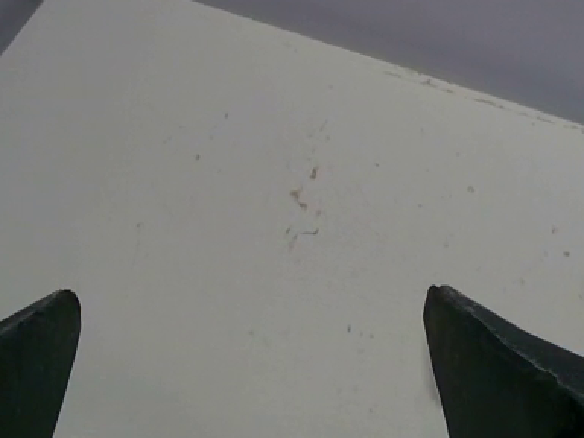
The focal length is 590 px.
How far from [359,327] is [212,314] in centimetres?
11.5

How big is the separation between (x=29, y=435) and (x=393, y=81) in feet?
1.968

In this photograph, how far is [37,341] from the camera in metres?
0.123

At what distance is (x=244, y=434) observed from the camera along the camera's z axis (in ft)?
1.299

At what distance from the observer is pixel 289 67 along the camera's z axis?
63.0 centimetres

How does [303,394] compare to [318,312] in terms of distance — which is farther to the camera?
[318,312]

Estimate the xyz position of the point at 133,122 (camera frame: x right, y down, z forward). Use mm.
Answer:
(-143, -87, 530)

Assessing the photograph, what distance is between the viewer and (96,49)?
574 millimetres

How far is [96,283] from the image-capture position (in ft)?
1.414

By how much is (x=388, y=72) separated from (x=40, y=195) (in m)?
0.398

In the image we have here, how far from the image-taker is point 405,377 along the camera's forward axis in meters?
0.450

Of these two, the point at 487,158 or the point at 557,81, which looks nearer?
the point at 487,158

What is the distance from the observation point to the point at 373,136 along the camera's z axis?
0.600 meters

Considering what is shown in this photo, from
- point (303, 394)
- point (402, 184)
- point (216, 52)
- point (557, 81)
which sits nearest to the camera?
point (303, 394)

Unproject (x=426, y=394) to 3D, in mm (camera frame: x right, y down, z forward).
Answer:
(100, 131, 446)

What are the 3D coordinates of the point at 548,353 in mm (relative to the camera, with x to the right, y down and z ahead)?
(44, 23, 101)

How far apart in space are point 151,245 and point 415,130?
1.015ft

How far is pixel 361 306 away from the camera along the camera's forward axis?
1.564 ft

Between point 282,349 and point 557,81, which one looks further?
point 557,81

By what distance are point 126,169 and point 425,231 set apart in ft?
0.881

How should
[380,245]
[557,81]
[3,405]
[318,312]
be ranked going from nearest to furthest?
[3,405]
[318,312]
[380,245]
[557,81]

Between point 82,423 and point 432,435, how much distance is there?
0.240 metres

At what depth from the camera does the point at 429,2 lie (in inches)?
25.94
